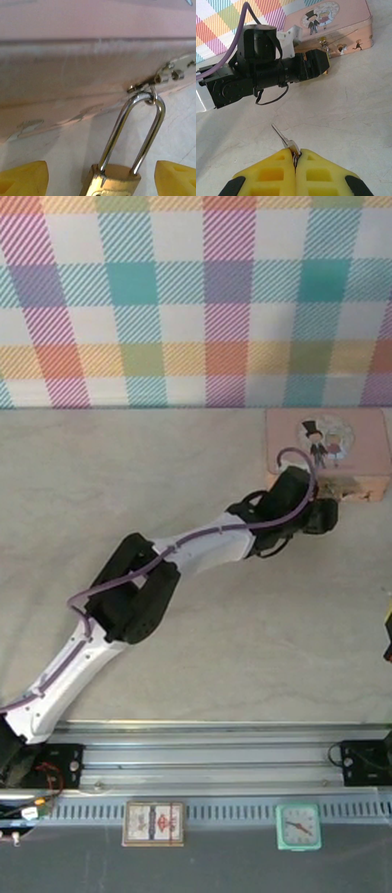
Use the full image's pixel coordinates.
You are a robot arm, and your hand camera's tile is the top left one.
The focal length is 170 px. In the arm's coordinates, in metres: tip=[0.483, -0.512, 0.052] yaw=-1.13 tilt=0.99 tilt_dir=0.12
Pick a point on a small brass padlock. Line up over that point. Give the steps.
Small brass padlock: at (109, 190)
Spot straight below the gripper: (101, 170)
Gap right in the image ≈ 0.005 m
Gap up in the image ≈ -0.010 m
Image right, in the arm's axes = (cos(yaw), sin(yaw)) = (cos(-1.13), sin(-1.13)) = (0.427, -0.904)
Image up, in the arm's axes = (-sin(yaw), cos(yaw)) = (0.904, 0.427)
Move = gap right × image right + gap up × image up = 0.005 × (0.427, -0.904) + (-0.010) × (0.904, 0.427) = (-0.007, -0.009) m
New position = tip + move = (0.483, -0.512) + (-0.007, -0.009) = (0.476, -0.521) m
Distance to move = √((-0.007)² + (-0.009)²) = 0.011 m
Lined up to begin with (within 0.02 m)? 0.011 < 0.02, so yes
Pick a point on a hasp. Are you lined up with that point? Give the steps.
Hasp: at (172, 72)
Spot straight below the gripper: (101, 170)
Gap right in the image ≈ 0.008 m
Gap up in the image ≈ 0.033 m
Image right, in the arm's axes = (cos(yaw), sin(yaw)) = (cos(-1.13), sin(-1.13)) = (0.427, -0.904)
Image up, in the arm's axes = (-sin(yaw), cos(yaw)) = (0.904, 0.427)
Move = gap right × image right + gap up × image up = 0.008 × (0.427, -0.904) + 0.033 × (0.904, 0.427) = (0.033, 0.007) m
New position = tip + move = (0.483, -0.512) + (0.033, 0.007) = (0.516, -0.505) m
Distance to move = √(0.033² + 0.007²) = 0.034 m
Lined up (within 0.02 m)? 0.034 ≥ 0.02, so no
